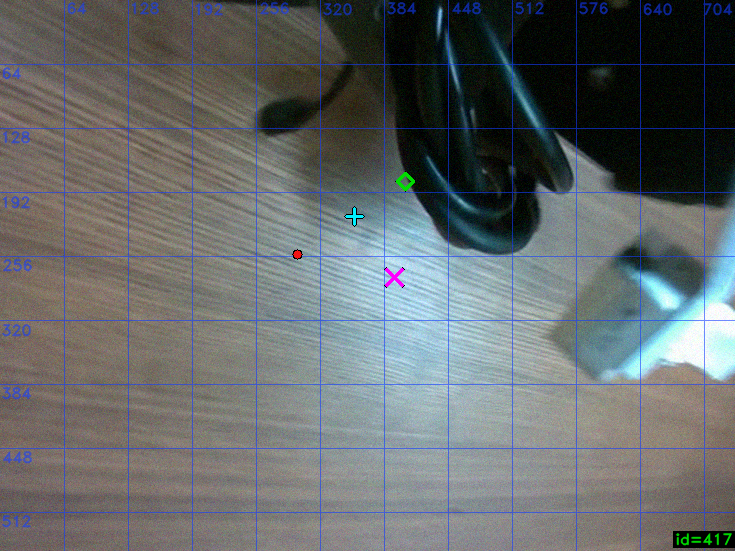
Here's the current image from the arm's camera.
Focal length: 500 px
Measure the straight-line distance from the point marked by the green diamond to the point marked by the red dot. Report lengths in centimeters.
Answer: 6 cm
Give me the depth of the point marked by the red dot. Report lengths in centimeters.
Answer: 23 cm
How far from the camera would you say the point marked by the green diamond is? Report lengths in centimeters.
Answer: 24 cm
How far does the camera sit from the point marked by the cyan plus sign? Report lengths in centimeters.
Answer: 23 cm
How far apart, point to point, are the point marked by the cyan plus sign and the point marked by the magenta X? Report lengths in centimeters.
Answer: 4 cm
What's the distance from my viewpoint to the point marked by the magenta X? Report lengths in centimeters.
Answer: 25 cm
